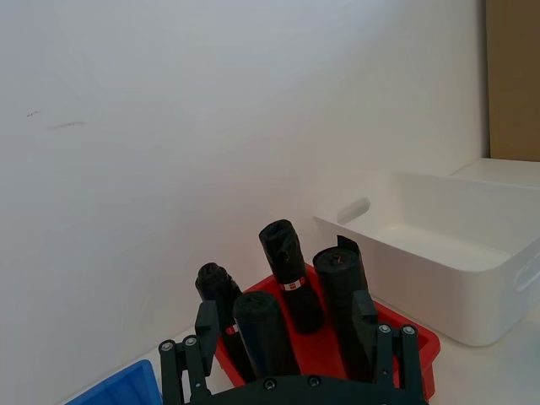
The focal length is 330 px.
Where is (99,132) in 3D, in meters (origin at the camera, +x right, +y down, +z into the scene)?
(-0.224, -0.086, 0.431)

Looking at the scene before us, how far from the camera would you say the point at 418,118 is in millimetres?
711

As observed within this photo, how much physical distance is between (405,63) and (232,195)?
0.444 metres

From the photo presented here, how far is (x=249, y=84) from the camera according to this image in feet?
1.698

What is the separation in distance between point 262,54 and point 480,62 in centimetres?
57.8

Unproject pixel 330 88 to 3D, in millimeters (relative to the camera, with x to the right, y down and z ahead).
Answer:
(104, -195, 590)

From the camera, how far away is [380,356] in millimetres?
149

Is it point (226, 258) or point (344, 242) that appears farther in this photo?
point (226, 258)

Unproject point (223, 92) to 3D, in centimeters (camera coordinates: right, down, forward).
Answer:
(-7.3, -15.8, 50.0)

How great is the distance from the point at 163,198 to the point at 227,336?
0.219 metres

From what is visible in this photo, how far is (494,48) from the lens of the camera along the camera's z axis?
737 millimetres

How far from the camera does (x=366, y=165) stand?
66.6 centimetres

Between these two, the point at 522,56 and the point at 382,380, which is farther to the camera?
the point at 522,56

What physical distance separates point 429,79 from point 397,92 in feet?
0.332

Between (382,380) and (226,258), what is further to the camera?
(226,258)

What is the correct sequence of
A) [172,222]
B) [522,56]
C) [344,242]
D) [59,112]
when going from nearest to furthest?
[344,242]
[59,112]
[172,222]
[522,56]

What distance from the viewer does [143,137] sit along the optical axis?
0.458 metres

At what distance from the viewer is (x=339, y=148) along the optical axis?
0.625 metres

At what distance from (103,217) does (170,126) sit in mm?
154

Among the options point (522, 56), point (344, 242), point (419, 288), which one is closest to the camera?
point (344, 242)

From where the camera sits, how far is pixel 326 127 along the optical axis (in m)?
0.601

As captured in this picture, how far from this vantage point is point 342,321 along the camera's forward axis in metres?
0.314

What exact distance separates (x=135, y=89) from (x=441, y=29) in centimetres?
63.5
